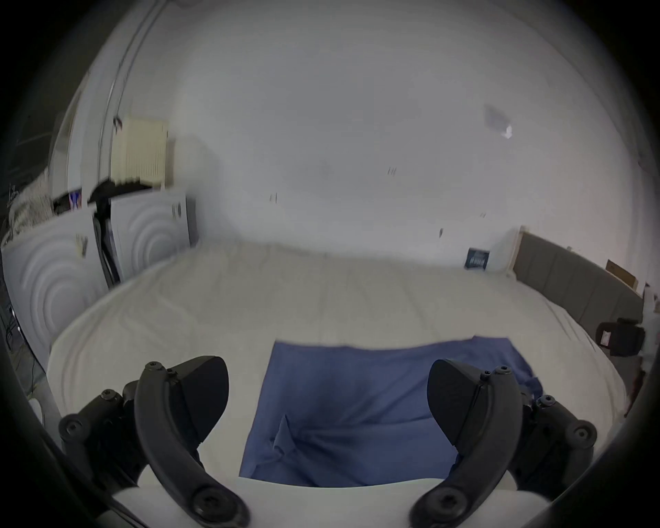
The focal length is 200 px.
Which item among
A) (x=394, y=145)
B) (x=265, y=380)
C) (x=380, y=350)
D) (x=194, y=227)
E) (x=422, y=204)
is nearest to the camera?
(x=265, y=380)

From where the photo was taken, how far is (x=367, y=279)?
0.76 metres

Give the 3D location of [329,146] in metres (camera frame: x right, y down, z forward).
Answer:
(-0.005, -0.637, 0.928)

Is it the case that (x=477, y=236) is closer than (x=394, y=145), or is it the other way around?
(x=394, y=145)

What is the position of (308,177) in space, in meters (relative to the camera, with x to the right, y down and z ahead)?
(-0.118, -0.478, 1.003)

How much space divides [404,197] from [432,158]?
28.7cm

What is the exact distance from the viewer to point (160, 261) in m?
0.84

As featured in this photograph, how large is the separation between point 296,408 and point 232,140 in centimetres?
134.8

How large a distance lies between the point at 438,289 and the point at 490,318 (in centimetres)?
24.7

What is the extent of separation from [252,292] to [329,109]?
99.7 centimetres

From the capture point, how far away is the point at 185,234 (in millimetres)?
1041

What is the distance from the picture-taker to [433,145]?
0.84 m

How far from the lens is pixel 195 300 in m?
0.50

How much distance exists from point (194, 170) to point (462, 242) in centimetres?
182.8

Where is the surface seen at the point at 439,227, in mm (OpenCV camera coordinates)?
(630, -219, 1004)

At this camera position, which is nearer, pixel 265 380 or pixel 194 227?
pixel 265 380

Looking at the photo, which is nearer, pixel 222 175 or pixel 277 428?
pixel 277 428

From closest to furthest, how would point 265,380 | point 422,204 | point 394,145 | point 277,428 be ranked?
point 277,428 → point 265,380 → point 394,145 → point 422,204

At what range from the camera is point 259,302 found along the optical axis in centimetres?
54.5

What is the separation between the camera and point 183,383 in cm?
4.9

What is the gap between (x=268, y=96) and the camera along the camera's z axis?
2.740 ft

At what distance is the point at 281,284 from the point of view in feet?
2.18

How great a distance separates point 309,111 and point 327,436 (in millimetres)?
1284
